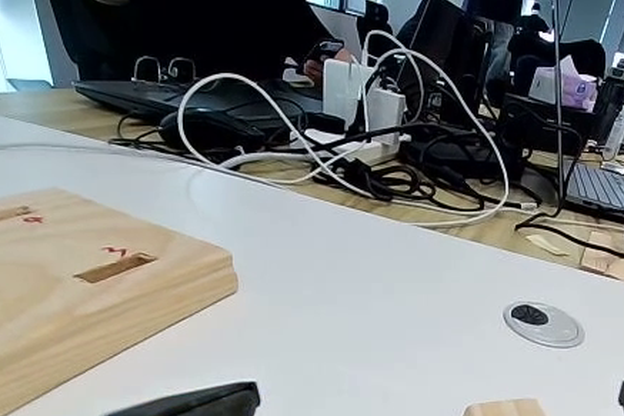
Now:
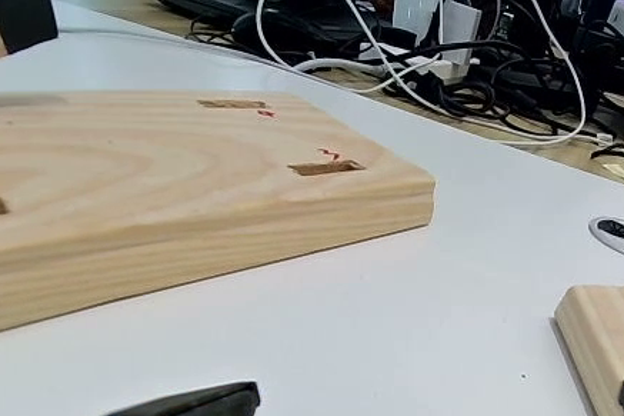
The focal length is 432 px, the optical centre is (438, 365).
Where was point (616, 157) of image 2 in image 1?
[537, 229]
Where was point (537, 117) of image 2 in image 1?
[465, 191]
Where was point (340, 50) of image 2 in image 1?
[268, 143]
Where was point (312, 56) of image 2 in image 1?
[240, 151]
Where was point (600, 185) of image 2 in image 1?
[518, 264]
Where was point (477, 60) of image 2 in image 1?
[409, 137]
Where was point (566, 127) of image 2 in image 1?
[492, 200]
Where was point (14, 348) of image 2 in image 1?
out of view
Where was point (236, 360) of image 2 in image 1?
out of view
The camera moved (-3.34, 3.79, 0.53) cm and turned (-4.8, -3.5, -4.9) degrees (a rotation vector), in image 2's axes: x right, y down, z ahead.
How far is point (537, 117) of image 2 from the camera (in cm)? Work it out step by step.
In image 1: (465, 191)
Lens distortion: small
Corrected for the turn = (465, 191) rotated by (4.8, 3.5, 4.9) degrees = (510, 150)
Disparity in y = 150 − 117 = 33 px
Pixels from centre = 150 − 365 = -215 px
Depth = (focal length × move down − pixels from centre × move ahead) ÷ disparity = (432 × 3.79 − (-215) × 0.53) ÷ 33 = (1637.28 − (-113.95)) ÷ 33 = 1751.23 ÷ 33 = 53.1 cm
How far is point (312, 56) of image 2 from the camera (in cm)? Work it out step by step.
In image 1: (240, 151)
Lens distortion: small
Corrected for the turn = (240, 151) rotated by (4.8, 3.5, 4.9) degrees = (283, 94)
Disparity in y = 94 − 56 = 38 px
Pixels from centre = 94 − 365 = -271 px
Depth = (focal length × move down − pixels from centre × move ahead) ÷ disparity = (432 × 3.79 − (-271) × 0.53) ÷ 38 = (1637.28 − (-143.63)) ÷ 38 = 1780.91 ÷ 38 = 46.9 cm
